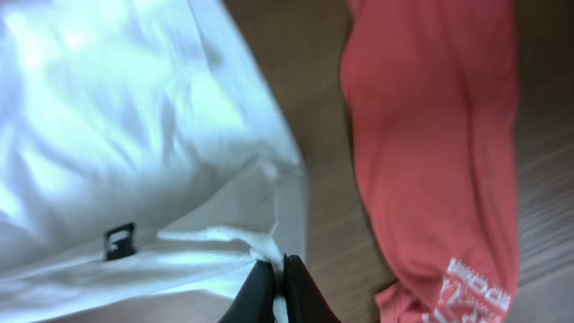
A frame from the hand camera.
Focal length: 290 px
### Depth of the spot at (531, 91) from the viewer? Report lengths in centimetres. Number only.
29.2

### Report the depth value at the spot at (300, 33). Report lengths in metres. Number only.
0.280

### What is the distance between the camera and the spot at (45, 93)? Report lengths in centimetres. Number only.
26.1

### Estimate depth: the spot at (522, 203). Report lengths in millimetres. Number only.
316

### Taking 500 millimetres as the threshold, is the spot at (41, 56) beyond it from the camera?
no

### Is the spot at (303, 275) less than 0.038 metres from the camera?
no

